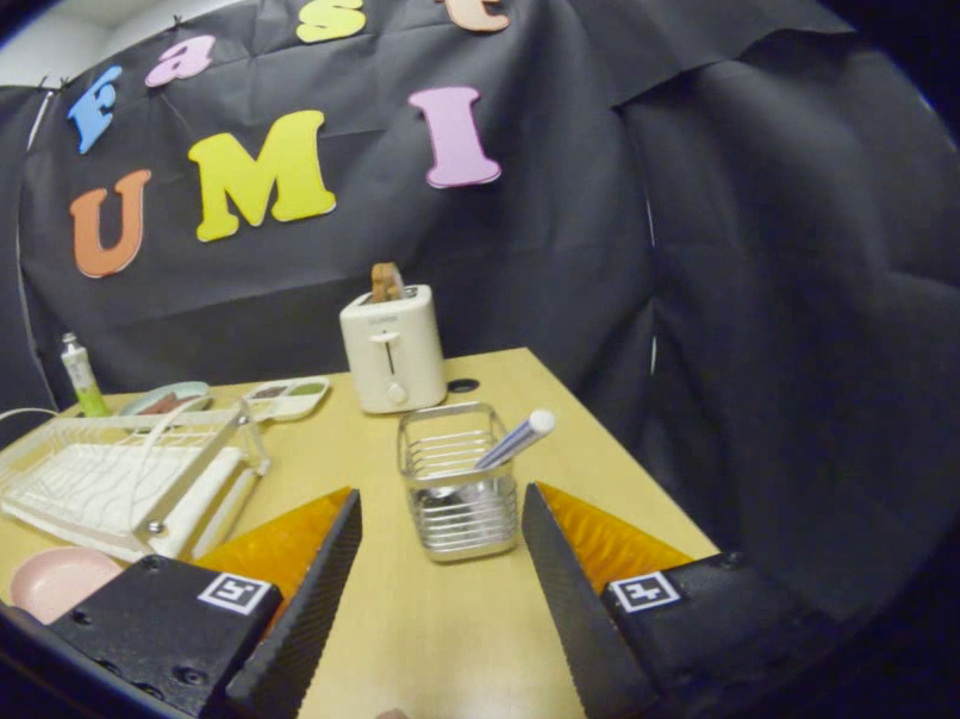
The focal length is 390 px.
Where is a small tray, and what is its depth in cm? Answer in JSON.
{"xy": [284, 400], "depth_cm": 58.9}
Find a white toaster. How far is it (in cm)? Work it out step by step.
Location: (390, 331)
Edge pixels: (347, 358), (439, 342)
Size in the image = sqrt((439 - 347)^2 + (358 - 342)^2) = 93 px
True size ≈ 12.3 cm
Distance from the camera = focal length * true size / size in the image = 390 * 12.3 / 93 = 51.6 cm
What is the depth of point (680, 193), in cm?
63.2
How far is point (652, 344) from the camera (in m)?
0.87
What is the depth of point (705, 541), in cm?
20.6
